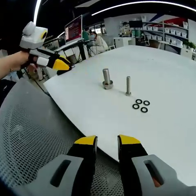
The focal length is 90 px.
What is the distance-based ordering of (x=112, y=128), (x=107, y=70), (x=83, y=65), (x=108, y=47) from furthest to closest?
(x=108, y=47) > (x=83, y=65) > (x=107, y=70) > (x=112, y=128)

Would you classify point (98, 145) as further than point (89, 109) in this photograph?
No

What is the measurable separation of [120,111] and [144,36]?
16.305 ft

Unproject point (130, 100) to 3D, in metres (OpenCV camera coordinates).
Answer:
(0.089, 0.007, 0.226)

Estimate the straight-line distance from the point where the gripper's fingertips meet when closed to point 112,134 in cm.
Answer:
4.6

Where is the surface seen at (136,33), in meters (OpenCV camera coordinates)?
(1.699, -2.969, 2.813)

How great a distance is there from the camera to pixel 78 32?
586 mm

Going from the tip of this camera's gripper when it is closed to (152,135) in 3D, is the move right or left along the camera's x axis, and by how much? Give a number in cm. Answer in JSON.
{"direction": "right", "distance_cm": 8.9}

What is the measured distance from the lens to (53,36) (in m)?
3.608

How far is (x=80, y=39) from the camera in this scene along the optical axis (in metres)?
0.589

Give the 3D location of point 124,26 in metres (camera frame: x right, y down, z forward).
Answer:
(1.331, -3.861, 3.272)

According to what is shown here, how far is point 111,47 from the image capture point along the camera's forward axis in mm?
2283

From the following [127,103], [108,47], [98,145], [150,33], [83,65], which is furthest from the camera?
[150,33]

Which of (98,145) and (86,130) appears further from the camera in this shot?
(86,130)

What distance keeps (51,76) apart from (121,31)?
13.766 ft

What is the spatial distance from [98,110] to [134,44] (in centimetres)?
420.2

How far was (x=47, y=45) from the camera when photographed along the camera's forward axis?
3.555 metres

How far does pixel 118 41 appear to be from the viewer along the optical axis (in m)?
2.963

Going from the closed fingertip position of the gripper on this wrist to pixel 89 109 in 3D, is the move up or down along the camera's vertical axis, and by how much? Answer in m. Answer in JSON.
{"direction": "up", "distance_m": 0.022}

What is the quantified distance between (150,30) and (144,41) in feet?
3.595

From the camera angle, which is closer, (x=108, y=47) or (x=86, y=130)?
(x=86, y=130)

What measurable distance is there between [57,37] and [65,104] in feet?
17.966

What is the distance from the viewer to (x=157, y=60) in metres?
0.433

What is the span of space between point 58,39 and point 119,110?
532.9cm

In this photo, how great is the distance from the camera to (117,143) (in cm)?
14.8

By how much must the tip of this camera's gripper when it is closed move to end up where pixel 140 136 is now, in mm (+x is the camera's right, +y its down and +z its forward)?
(64, 22, 19)

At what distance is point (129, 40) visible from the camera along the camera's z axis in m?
3.124
